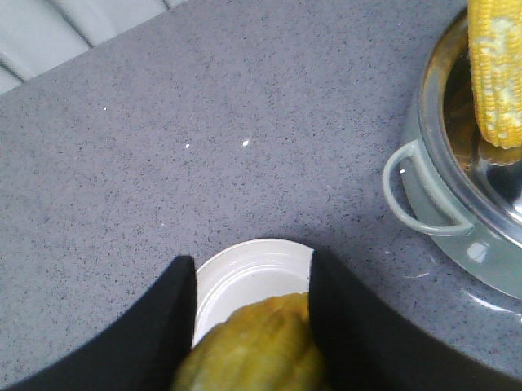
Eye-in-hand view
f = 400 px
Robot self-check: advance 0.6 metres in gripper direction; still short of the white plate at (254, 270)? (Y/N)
N
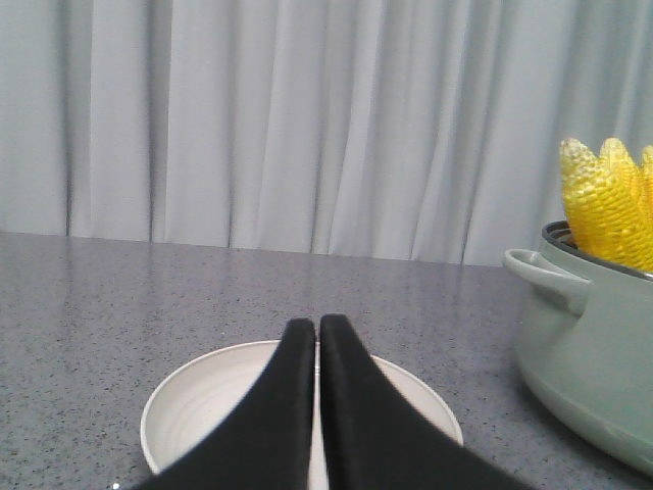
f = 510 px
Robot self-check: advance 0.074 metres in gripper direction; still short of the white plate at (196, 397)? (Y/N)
Y
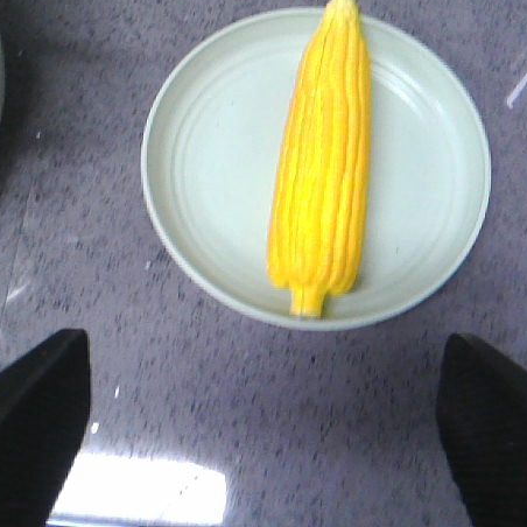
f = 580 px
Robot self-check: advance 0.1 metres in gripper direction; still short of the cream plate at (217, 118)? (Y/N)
Y
